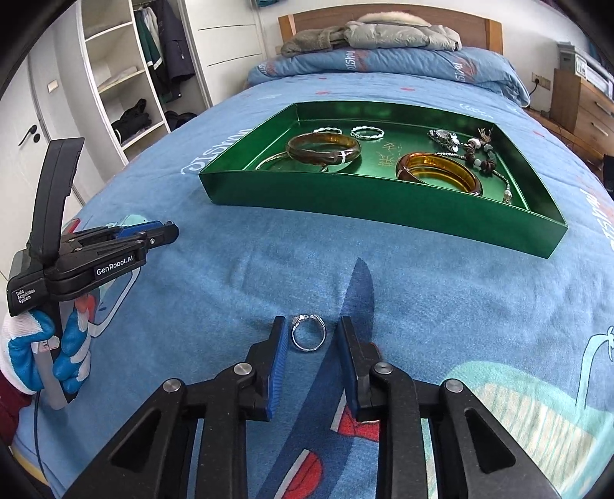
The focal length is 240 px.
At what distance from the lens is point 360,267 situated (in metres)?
0.134

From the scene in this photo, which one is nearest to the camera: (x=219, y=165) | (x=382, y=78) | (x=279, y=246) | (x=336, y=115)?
(x=279, y=246)

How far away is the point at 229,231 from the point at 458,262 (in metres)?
0.165

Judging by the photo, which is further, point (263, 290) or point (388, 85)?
point (388, 85)

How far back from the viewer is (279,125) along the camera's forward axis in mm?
280

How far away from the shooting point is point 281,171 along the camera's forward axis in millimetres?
154

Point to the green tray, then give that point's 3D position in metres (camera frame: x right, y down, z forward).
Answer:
(383,206), at (0.046, -0.036, 0.146)

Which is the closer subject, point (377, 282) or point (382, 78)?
point (377, 282)

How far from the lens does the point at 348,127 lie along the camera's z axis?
28.1 centimetres

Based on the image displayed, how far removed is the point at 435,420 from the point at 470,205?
0.394 ft

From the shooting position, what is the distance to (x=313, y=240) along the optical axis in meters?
0.153

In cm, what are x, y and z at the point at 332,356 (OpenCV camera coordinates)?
(0.9, 4.5, 10.7)

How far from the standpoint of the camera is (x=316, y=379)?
10.1 cm

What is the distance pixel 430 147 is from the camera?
22.3 cm

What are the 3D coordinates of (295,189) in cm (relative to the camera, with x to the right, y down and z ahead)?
(-1.2, -5.1, 16.2)

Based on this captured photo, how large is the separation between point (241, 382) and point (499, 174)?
0.276 meters

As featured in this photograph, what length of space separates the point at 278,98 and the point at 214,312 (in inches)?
24.05

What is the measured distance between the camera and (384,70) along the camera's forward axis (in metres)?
0.826

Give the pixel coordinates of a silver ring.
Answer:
(309,332)
